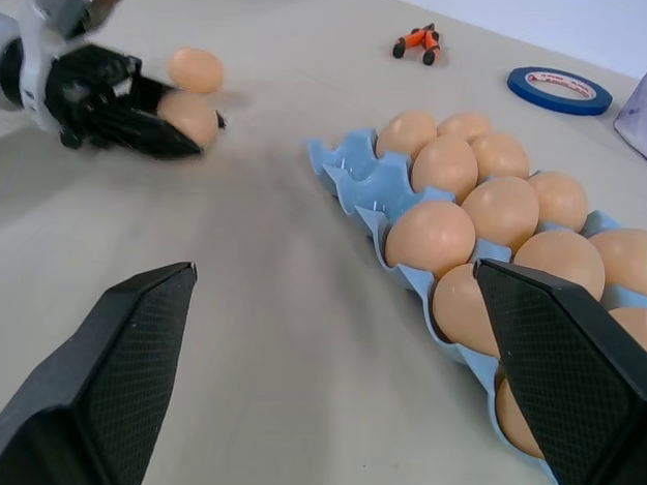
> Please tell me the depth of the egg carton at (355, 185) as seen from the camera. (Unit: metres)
0.264 m
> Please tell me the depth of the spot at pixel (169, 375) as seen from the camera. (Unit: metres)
0.083 m
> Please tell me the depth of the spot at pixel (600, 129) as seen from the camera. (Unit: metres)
0.431 m
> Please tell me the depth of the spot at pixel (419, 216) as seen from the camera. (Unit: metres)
0.212 m
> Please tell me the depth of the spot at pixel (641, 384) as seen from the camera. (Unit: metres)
0.056 m
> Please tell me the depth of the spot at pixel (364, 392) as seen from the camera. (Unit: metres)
0.185 m
